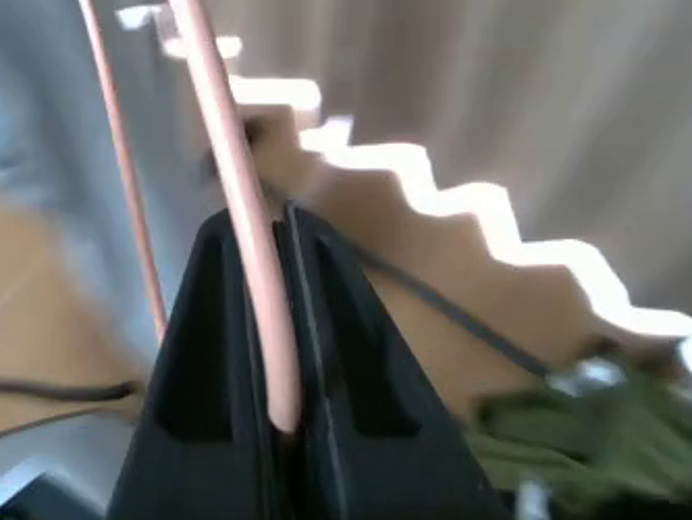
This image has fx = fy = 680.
> The surface at (397, 192) is less than 3 m from camera, true?
yes
> How far would I have to move to get from the surface at (298, 175) to the surface at (34, 466) in a straight line? Roughly is fine.
It's about 0.7 m.
> Please tell me the depth of the surface at (298, 175) as seen from the camera. Roughly is fine.
The surface at (298, 175) sits about 1.2 m away.
> Which object, the surface at (587, 100) or the surface at (335, 102), has more distance to the camera?
That would be the surface at (335, 102).
> The surface at (34, 466) vs the surface at (553, 356): is the first one farther from the camera?
no
> Please give distance of the surface at (397, 192) from the surface at (587, 100). Roughly is fine.
0.4 m or so.
> Give me the range from the camera to the surface at (443, 202). Roughly is fine.
Its depth is about 1.2 m.
